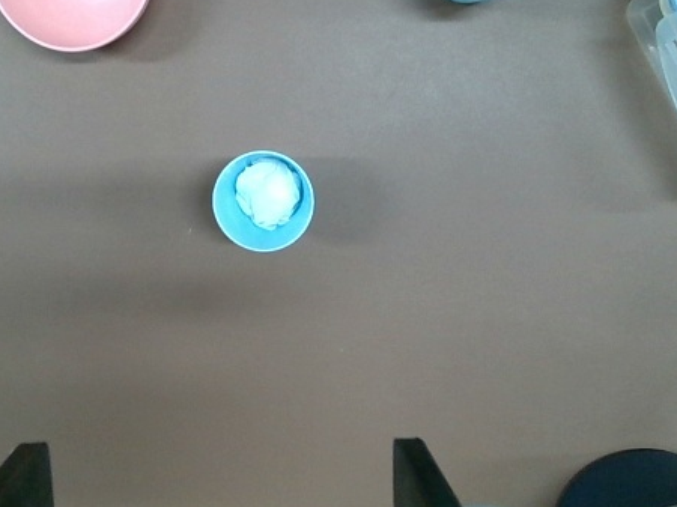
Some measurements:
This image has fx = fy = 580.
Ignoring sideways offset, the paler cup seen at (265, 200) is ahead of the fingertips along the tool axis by 33 cm.
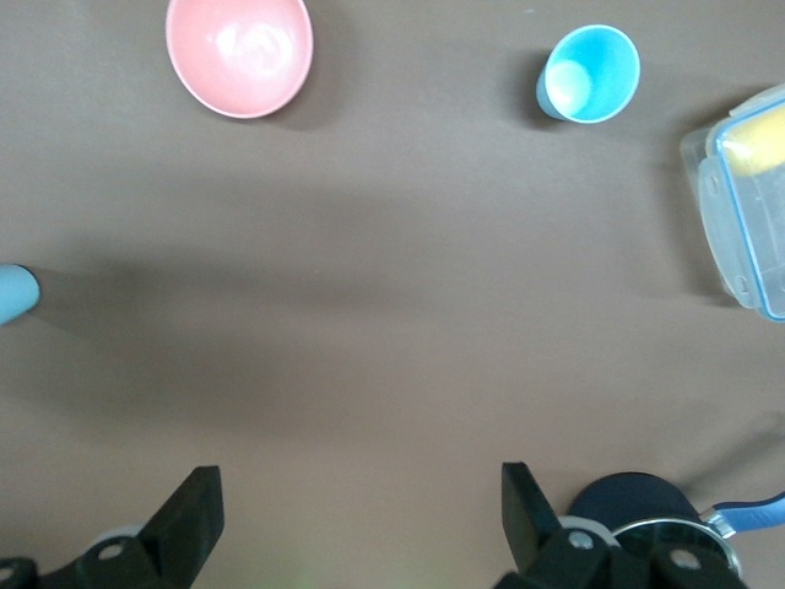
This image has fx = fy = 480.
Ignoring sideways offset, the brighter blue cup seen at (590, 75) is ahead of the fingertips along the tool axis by 32 cm.
